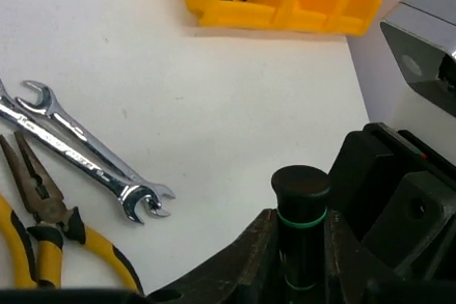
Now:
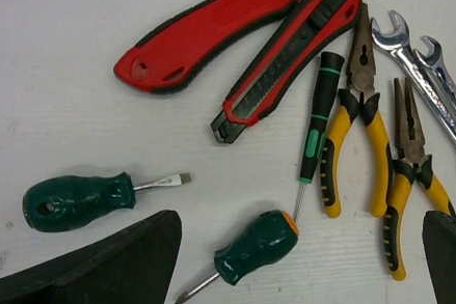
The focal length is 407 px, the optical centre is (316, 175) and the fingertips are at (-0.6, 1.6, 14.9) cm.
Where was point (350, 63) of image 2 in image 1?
out of view
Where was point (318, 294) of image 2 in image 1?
out of view
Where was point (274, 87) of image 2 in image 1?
out of view
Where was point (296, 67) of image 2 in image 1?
out of view
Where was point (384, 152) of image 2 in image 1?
[10, 222]
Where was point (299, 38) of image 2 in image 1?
out of view
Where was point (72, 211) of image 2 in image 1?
out of view
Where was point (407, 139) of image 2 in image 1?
[39, 200]
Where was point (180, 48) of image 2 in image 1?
out of view
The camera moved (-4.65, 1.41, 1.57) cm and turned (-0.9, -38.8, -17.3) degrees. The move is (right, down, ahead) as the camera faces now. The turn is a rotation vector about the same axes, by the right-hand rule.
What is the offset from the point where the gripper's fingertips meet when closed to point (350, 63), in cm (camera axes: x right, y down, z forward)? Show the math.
Same point in image 1: out of view, so can't triangulate
Estimated depth ≈ 30.7 cm
Right of the camera = (x − centre x) × depth / focal length = (350 − 316) × 30.7 / 407 = 2.6 cm
Down from the camera = (y − centre y) × depth / focal length = (63 − 175) × 30.7 / 407 = -8.4 cm
Offset = (right, down, depth) − fingertips = (2.6, -8.4, 30.7) − (-0.6, 1.6, 14.9) = (3.2, -10.0, 15.8) cm
Between the fingers? no
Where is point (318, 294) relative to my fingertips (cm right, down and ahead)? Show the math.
Same point in image 1: out of view, so can't triangulate
Estimated depth ≈ 31.1 cm
Right of the camera = (x − centre x) × depth / focal length = (318 − 316) × 31.1 / 407 = 0.2 cm
Down from the camera = (y − centre y) × depth / focal length = (294 − 175) × 31.1 / 407 = 9.1 cm
Offset = (right, down, depth) − fingertips = (0.2, 9.1, 31.1) − (-0.6, 1.6, 14.9) = (0.8, 7.5, 16.2) cm
Between the fingers? no
